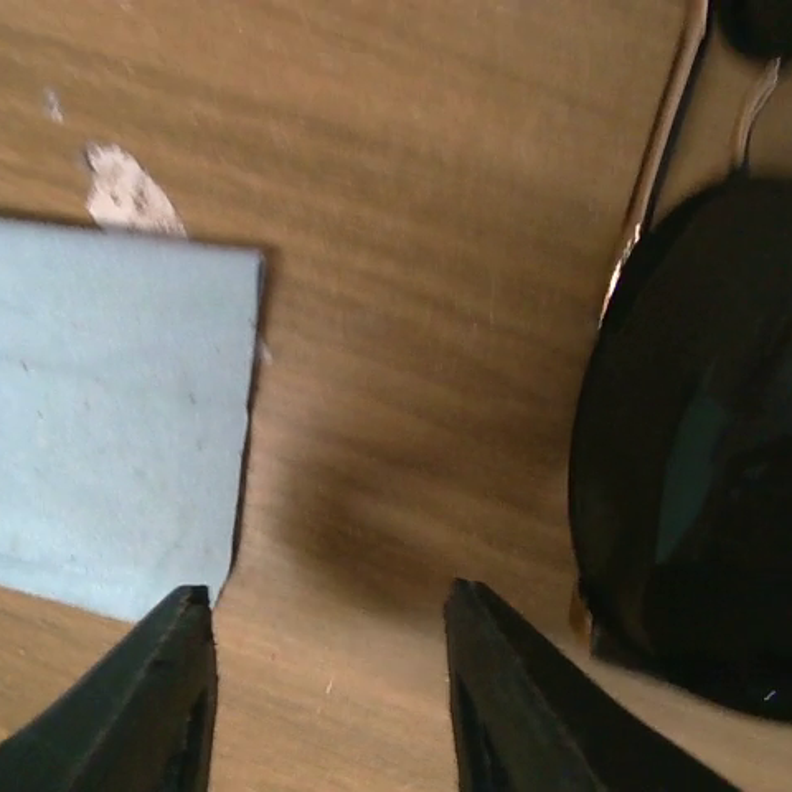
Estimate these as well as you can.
The remaining forward travel before the fingers are even with the light blue cloth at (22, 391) is 3.7 cm.
Aligning the claw with the light blue cloth in the gripper's own frame takes 5.8 cm to the left and 2.0 cm up.
